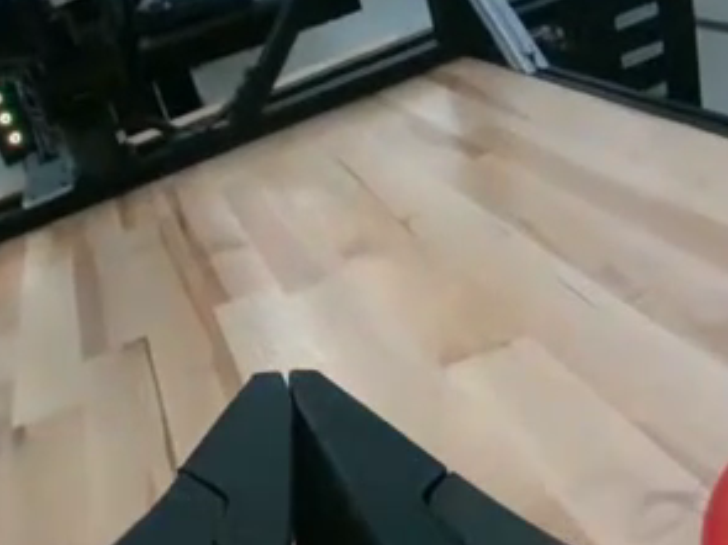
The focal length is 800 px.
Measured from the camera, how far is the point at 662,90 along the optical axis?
88.0cm

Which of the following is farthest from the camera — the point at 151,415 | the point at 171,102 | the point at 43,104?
the point at 171,102

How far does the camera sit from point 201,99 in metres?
1.081

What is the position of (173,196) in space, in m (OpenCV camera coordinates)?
(-0.167, -0.067, 0.686)

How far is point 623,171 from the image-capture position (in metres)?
0.513

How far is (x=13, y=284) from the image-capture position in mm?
610

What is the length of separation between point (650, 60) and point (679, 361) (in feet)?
1.926

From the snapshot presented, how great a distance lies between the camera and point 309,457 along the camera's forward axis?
0.273 feet

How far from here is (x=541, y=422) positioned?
34.1cm

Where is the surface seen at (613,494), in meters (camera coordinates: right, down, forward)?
(0.086, 0.078, 0.302)

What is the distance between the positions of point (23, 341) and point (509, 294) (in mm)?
321

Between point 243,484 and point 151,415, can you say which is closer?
point 243,484

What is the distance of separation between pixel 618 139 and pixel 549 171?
0.054m

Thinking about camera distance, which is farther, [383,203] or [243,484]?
[383,203]

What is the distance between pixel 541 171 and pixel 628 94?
0.116 metres

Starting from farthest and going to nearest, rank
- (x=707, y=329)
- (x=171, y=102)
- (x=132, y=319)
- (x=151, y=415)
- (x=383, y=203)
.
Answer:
(x=171, y=102)
(x=383, y=203)
(x=132, y=319)
(x=151, y=415)
(x=707, y=329)

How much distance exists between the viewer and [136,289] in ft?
1.781

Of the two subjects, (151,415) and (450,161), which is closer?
(151,415)

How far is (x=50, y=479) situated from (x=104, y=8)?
313 mm

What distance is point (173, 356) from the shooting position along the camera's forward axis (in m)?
0.455

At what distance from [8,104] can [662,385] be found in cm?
58.9

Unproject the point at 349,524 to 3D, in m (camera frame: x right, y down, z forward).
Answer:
(-0.002, 0.023, 0.074)

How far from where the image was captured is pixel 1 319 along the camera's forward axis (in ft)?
1.841
